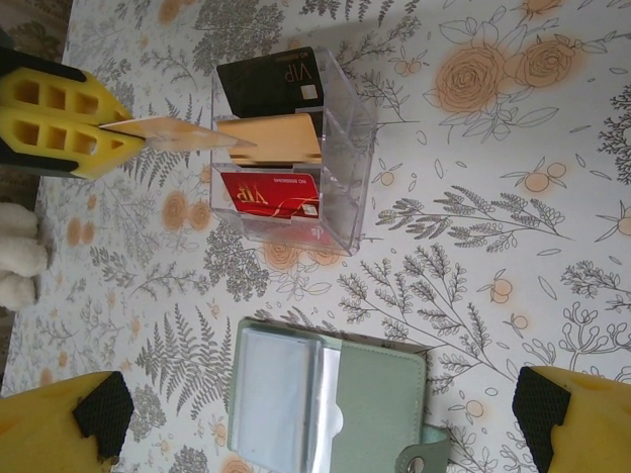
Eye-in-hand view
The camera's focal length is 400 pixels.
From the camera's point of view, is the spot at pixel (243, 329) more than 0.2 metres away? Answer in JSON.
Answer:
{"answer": true}
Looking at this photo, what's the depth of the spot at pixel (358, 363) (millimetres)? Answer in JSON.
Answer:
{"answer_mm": 254}
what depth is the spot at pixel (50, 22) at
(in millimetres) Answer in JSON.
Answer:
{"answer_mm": 640}
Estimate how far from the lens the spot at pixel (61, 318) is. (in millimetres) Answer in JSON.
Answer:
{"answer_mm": 513}
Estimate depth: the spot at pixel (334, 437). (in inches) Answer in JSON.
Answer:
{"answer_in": 10.1}
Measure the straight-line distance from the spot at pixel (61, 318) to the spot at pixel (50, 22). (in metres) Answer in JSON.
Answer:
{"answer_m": 0.484}
